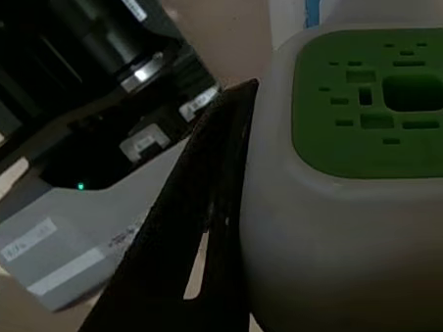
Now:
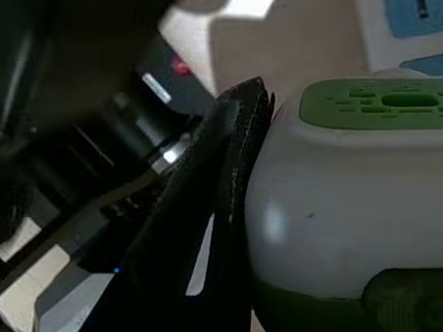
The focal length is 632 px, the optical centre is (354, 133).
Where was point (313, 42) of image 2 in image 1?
hidden
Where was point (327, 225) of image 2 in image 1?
moved
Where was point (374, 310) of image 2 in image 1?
on the gripper
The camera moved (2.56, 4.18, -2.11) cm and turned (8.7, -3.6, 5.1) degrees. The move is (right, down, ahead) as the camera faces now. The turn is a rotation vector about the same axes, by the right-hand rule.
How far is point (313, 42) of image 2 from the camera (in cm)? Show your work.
Same point in image 1: hidden, so can't triangulate
Depth ~ 21.3 cm
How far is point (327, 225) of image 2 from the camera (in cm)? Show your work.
Same point in image 1: it moved, so can't triangulate
Depth ~ 7.7 cm
